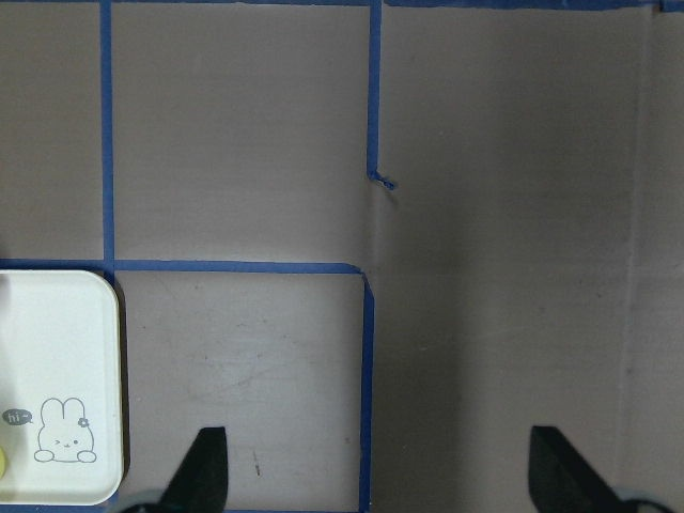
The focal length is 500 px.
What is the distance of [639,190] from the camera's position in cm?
45.2

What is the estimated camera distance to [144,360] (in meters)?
0.465

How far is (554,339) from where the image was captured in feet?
1.518

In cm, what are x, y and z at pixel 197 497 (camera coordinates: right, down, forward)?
(-3.4, 5.6, 11.5)

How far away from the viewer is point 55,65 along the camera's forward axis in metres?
0.445

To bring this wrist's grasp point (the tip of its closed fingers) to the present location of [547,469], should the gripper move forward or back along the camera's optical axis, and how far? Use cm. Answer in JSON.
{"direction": "back", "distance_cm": 2.7}

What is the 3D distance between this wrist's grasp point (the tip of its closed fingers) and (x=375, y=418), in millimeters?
323

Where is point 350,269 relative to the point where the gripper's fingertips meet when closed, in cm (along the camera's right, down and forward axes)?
(-0.7, -4.7, 29.8)

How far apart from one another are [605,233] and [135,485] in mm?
503

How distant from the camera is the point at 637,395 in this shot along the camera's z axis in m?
0.467

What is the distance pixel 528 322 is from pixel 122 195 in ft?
1.288

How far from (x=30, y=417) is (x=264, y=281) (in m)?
0.259

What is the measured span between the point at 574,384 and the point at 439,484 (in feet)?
0.522

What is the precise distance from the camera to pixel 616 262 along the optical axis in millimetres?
457

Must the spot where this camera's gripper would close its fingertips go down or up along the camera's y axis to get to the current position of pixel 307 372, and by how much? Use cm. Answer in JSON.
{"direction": "down", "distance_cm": 5.0}

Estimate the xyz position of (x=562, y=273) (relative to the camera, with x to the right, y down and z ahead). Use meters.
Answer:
(0.201, 0.013, 0.458)

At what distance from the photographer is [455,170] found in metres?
0.451

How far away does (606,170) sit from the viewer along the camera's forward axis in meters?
0.451

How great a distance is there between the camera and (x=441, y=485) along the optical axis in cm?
47.4

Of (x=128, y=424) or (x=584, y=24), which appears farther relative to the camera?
(x=128, y=424)

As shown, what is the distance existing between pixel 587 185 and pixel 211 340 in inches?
14.76

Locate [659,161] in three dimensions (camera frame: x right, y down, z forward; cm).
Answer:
(28.7, -8.8, 45.0)

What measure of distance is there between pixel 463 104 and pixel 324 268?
0.195 m

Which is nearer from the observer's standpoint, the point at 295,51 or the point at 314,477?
the point at 295,51
